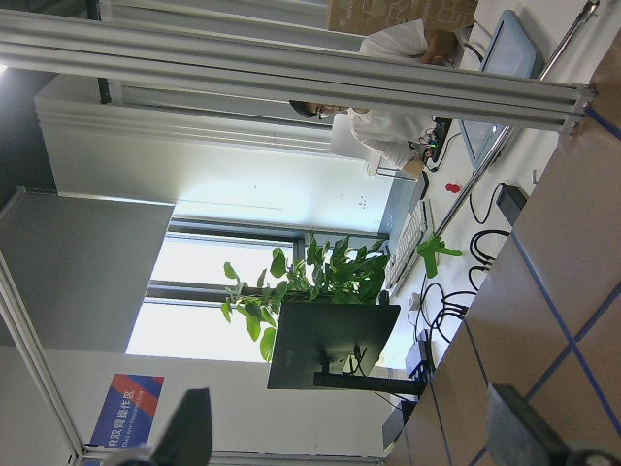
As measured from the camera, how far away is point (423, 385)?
125.1cm

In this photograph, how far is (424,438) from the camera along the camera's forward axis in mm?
1103

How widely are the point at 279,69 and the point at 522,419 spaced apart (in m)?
0.523

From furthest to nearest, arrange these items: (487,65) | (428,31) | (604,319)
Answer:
(428,31) → (487,65) → (604,319)

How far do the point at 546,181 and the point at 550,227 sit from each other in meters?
0.075

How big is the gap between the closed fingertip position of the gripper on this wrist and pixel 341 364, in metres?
1.230

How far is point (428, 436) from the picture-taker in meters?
1.084

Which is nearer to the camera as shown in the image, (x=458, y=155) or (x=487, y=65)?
(x=487, y=65)

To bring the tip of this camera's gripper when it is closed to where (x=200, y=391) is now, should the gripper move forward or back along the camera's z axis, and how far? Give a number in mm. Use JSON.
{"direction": "back", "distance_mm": 19}

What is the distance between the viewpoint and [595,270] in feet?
1.922

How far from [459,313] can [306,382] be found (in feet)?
1.913

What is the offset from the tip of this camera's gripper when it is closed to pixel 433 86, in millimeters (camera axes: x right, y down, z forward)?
(146, -249, 430)

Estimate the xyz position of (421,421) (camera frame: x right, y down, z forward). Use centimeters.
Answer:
(27.4, 47.5, 113.4)

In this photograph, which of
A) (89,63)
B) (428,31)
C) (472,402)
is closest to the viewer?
(89,63)

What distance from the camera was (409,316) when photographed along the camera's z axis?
4.907 feet

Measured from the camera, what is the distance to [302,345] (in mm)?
1265

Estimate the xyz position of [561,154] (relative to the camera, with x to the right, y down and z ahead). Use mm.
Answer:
(371, -117, 672)

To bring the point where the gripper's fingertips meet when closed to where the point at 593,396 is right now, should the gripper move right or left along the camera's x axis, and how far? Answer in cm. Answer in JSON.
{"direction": "right", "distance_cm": 34.5}

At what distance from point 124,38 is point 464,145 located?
903 millimetres

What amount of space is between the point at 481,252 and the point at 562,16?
1.534 feet

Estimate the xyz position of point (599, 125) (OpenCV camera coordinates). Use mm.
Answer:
(380, -142, 597)

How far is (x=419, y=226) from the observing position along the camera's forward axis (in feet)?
4.623

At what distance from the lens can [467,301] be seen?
100.6 cm

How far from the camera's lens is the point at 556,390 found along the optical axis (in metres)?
0.641

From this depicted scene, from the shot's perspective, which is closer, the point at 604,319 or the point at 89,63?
the point at 89,63

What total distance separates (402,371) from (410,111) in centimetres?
110.9

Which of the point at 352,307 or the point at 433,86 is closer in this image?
the point at 433,86
